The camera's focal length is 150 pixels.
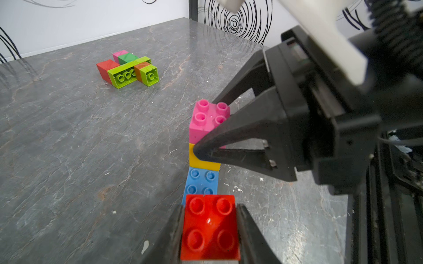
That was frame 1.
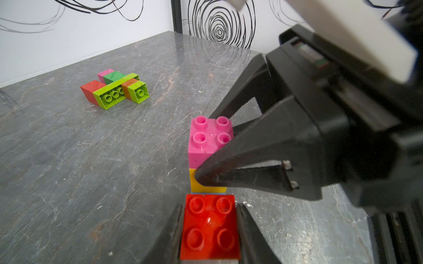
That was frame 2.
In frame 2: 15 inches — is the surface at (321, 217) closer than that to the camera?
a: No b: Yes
b
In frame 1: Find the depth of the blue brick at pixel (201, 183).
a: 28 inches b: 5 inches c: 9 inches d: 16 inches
b
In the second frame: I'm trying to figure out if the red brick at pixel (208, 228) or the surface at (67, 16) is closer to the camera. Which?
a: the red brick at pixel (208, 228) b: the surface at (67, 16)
a
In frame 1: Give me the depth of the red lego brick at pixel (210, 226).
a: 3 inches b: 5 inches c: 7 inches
a
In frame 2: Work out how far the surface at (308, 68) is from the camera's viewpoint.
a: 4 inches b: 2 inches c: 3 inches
c
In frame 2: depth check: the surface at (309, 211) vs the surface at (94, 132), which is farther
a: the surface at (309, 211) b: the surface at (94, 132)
b
